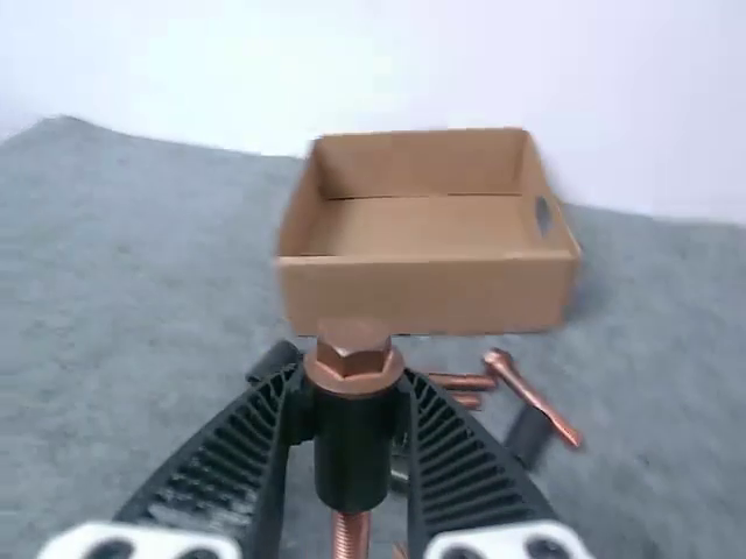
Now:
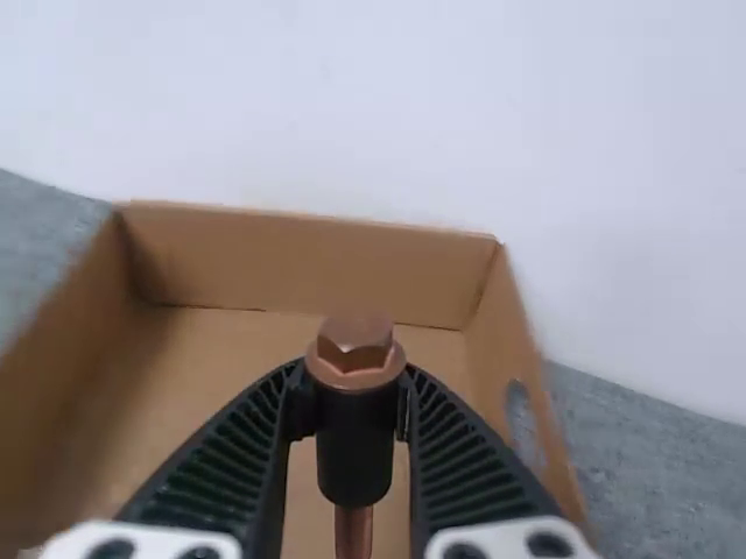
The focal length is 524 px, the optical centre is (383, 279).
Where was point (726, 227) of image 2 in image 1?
[659, 62]
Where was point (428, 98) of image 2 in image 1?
[471, 22]
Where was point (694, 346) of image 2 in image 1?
[664, 149]
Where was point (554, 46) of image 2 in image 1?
out of view
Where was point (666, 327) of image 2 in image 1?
[643, 140]
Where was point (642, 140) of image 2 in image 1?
[597, 19]
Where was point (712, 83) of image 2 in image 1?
out of view
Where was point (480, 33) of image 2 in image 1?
out of view
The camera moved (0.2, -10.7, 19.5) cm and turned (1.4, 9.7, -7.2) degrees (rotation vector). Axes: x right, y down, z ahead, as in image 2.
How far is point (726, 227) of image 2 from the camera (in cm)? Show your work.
In image 1: (659, 62)
Lens distortion: small
Without the rotation = (659, 62) rotated by (-1.4, -9.7, 7.2) degrees = (574, 120)
Shift in x = 574 - 726 = -152 px
Pixels from centre = 574 - 383 = 191 px
Depth = (focal length · move right - pixels from centre · move ahead) / shift = (524 · 0.2 - 191 · 19.5) / (-152) = (104.8 - 3724.5) / (-152) = -3619.7 / (-152) = 23.8 cm
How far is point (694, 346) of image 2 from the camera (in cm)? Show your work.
In image 1: (664, 149)
Lens distortion: small
Without the rotation = (664, 149) rotated by (-1.4, -9.7, 7.2) degrees = (569, 199)
Shift in y = 199 - 346 = -147 px
Pixels from centre = 199 - 279 = -80 px
Depth = (focal length · move down - pixels from centre · move ahead) / shift = (524 · (-10.7) - (-80) · 19.5) / (-147) = (-5606.8 - (-1560)) / (-147) = -4046.8 / (-147) = 27.5 cm
